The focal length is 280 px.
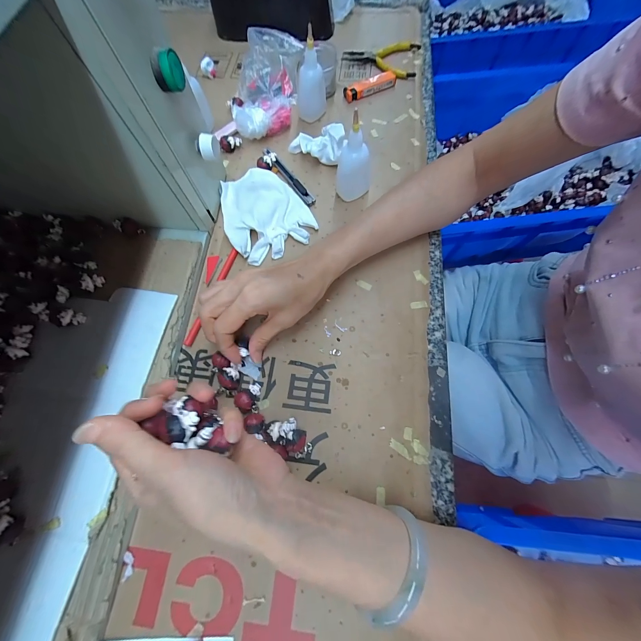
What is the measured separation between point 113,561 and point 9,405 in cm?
17.9

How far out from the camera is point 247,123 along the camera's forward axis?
37.8 centimetres

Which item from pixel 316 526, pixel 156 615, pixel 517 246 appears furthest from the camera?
pixel 517 246

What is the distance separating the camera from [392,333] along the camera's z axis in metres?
0.296

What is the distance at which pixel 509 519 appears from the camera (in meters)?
0.421

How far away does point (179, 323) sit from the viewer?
0.295 meters

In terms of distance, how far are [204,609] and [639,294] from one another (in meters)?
0.426

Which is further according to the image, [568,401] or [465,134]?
[465,134]

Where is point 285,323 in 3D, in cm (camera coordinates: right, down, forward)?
(-3.4, 0.2, 26.6)

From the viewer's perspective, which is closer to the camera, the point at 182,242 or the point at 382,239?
the point at 382,239

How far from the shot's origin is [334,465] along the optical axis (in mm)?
256

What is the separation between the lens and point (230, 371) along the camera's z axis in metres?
0.273

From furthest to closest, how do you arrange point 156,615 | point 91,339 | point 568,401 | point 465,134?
point 465,134
point 568,401
point 91,339
point 156,615

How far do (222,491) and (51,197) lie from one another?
0.378 m

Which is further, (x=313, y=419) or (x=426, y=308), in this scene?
(x=426, y=308)

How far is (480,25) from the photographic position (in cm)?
82.1

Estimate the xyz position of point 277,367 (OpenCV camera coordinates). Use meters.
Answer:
(-0.045, 0.049, 0.289)

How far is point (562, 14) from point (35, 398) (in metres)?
1.575

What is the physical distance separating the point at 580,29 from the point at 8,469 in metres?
1.310

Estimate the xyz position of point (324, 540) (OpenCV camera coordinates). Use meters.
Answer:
(0.003, 0.128, 0.160)

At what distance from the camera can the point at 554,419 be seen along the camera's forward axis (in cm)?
33.3

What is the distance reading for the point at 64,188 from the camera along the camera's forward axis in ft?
0.975

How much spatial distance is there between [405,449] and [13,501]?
0.341 m
